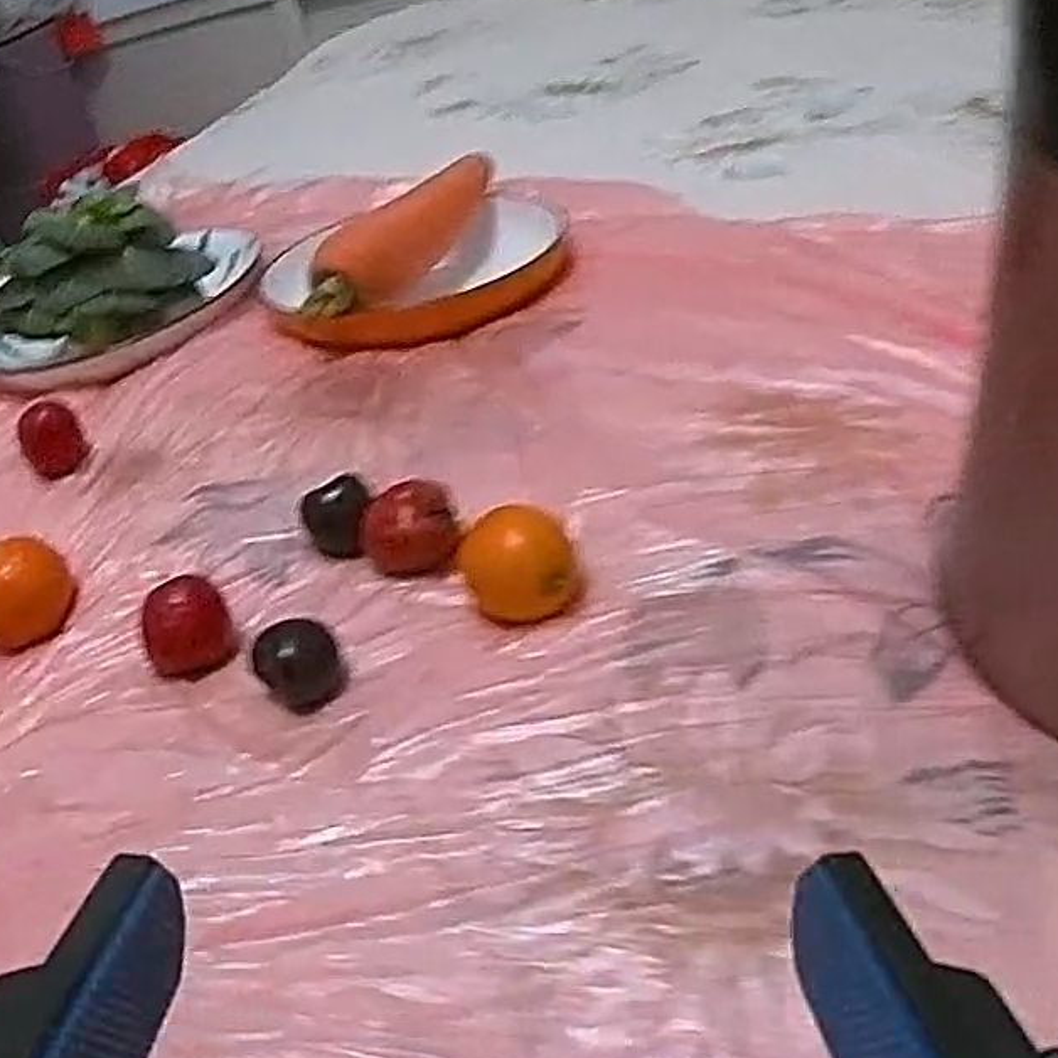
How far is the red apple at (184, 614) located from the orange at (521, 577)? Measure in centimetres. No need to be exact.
11 cm or so.
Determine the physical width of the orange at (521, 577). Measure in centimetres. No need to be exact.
That'd be about 4 cm.
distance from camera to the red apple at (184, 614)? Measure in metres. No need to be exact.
Approximately 0.33 m.
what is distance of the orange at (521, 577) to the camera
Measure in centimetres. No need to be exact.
32 cm, roughly.
